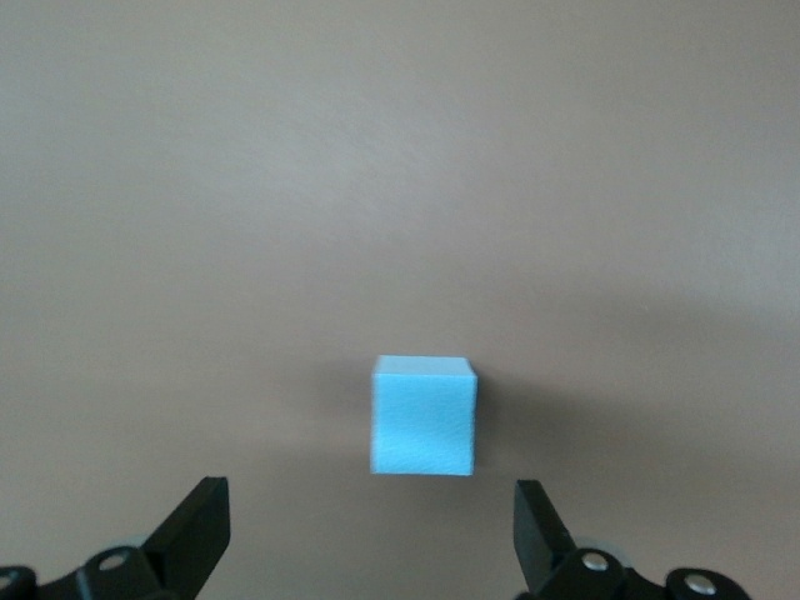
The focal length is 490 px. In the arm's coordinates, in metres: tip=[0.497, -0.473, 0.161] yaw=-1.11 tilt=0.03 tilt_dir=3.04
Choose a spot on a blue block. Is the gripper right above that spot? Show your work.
Blue block: pixel (423, 394)
Where the gripper would land: (389, 391)
Gap right in the picture ≈ 0.019 m
Gap up in the picture ≈ -0.002 m
Picture right, in the arm's axes = (cos(yaw), sin(yaw)) = (cos(-1.11), sin(-1.11)) = (0.445, -0.896)
Picture up, in the arm's axes = (-sin(yaw), cos(yaw)) = (0.896, 0.445)
Move = gap right × picture right + gap up × picture up = 0.019 × (0.445, -0.896) + (-0.002) × (0.896, 0.445) = (0.007, -0.018) m
Target = tip + move = (0.497, -0.473) + (0.007, -0.018) = (0.504, -0.491) m
Distance to move = √(0.007² + (-0.018)²) = 0.019 m
Lined up (within 0.02 m)? 0.019 < 0.02, so yes
